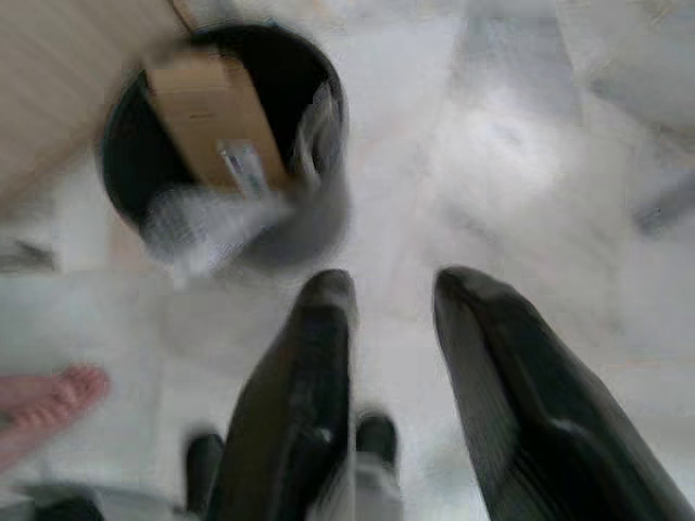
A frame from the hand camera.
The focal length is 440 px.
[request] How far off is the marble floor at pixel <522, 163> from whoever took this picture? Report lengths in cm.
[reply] 68.7
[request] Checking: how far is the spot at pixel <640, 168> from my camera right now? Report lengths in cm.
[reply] 67.0
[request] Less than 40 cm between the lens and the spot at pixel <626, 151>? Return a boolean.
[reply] False
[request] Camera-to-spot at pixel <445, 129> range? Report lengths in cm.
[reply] 70.6
